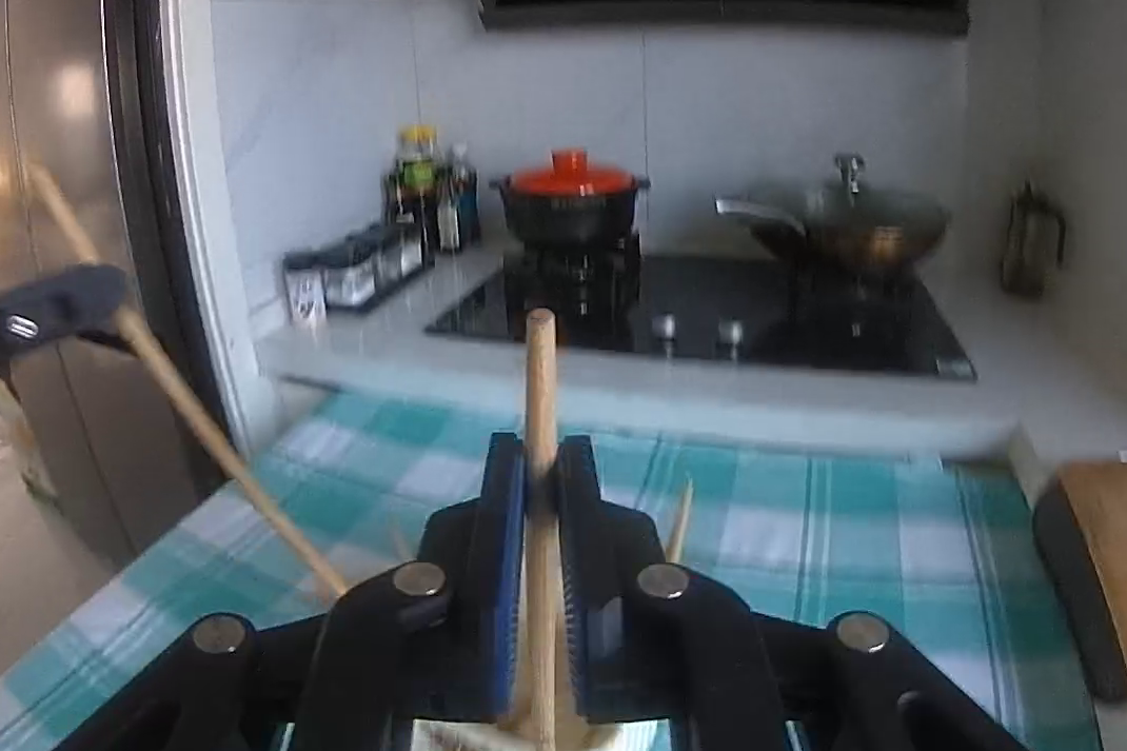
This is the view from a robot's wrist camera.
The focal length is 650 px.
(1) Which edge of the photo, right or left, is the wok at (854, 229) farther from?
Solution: left
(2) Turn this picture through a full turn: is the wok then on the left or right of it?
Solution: right
